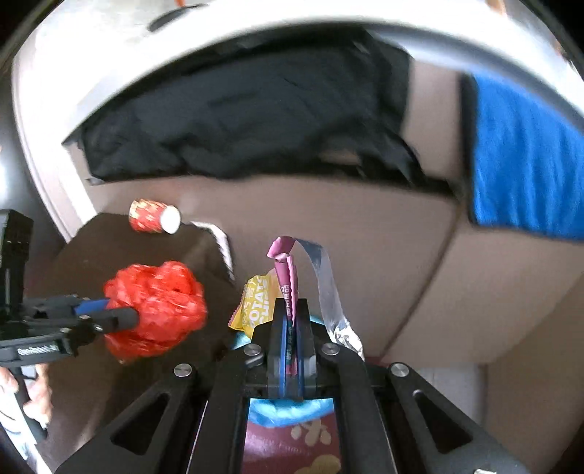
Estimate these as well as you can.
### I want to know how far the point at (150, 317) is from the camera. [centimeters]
That's 14.5 centimeters.

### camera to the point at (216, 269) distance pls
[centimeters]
Estimated at 37.6 centimeters.

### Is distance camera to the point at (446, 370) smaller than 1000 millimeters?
Yes.

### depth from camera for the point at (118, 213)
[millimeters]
I'd say 474 millimeters.

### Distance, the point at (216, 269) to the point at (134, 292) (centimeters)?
Straight line: 22.7 centimeters.

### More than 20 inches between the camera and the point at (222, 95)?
No.

